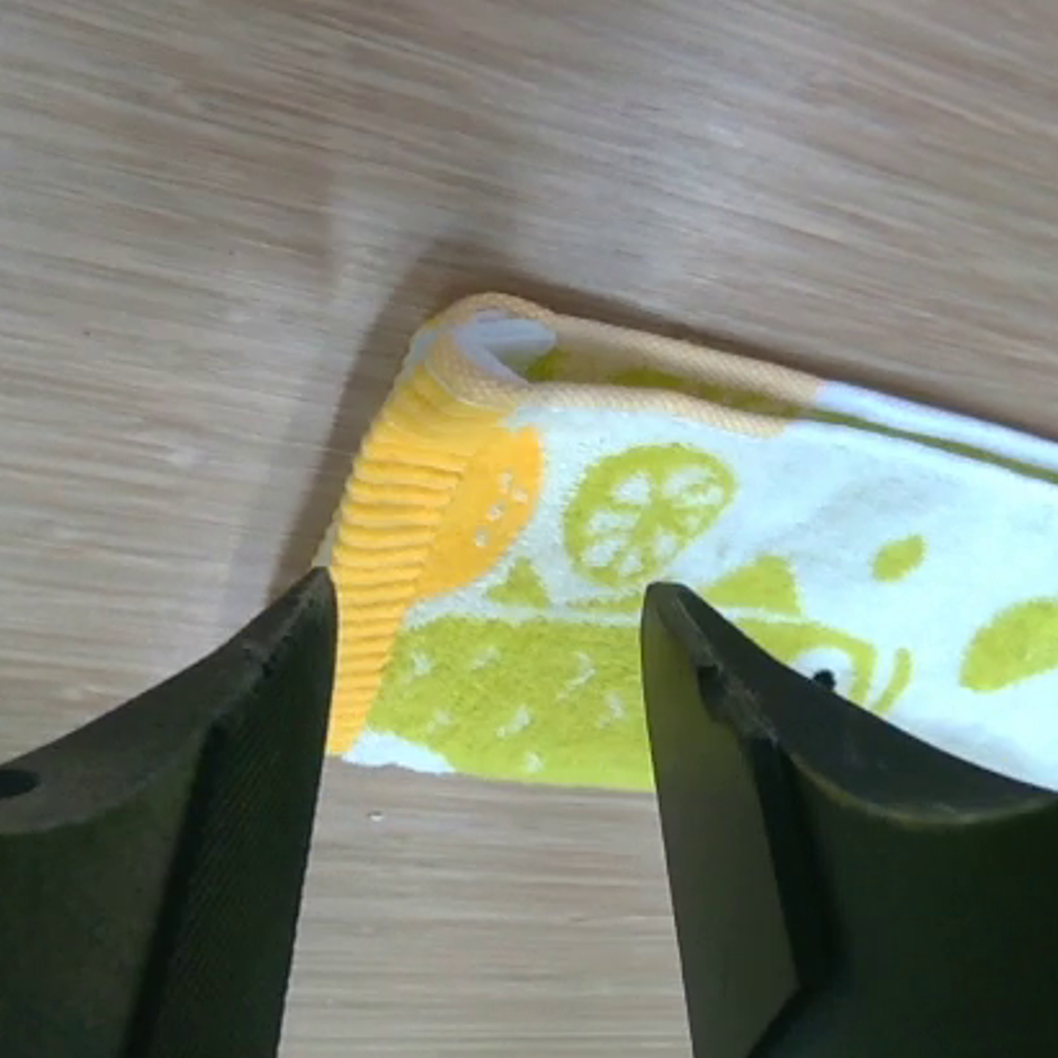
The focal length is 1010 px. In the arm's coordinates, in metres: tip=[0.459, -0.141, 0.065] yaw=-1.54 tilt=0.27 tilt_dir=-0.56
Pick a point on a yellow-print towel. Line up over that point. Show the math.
Yellow-print towel: at (1046, 606)
Where the gripper would land: (466, 447)
Offset right in the picture ~ 0.148 m
Offset up in the picture ~ -0.076 m
Picture right, in the arm's axes = (cos(yaw), sin(yaw)) = (cos(-1.54), sin(-1.54)) = (0.031, -1.000)
Picture up, in the arm's axes = (-sin(yaw), cos(yaw)) = (1.000, 0.031)
Move = offset right * picture right + offset up * picture up = 0.148 * (0.031, -1.000) + (-0.076) * (1.000, 0.031) = (-0.071, -0.150) m
New position = tip + move = (0.459, -0.141) + (-0.071, -0.150) = (0.388, -0.291) m
Distance to move = sqrt((-0.071)**2 + (-0.150)**2) = 0.166 m
Lined up to begin with (within 0.02 m)? 0.166 >= 0.02, so no
